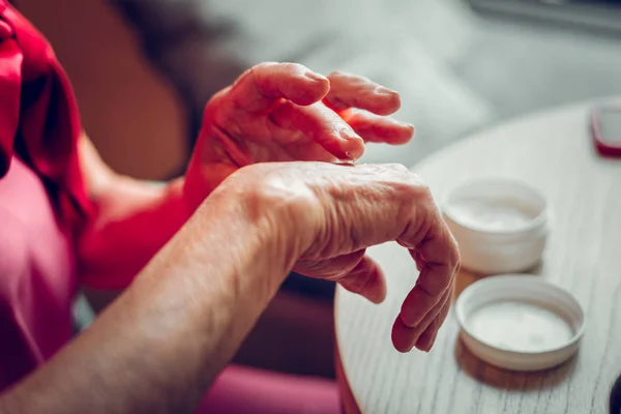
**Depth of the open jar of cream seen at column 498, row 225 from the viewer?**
Approximately 679 mm

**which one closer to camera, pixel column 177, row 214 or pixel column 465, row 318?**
Pixel column 465, row 318

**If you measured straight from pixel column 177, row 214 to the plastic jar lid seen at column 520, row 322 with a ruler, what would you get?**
Approximately 274 mm

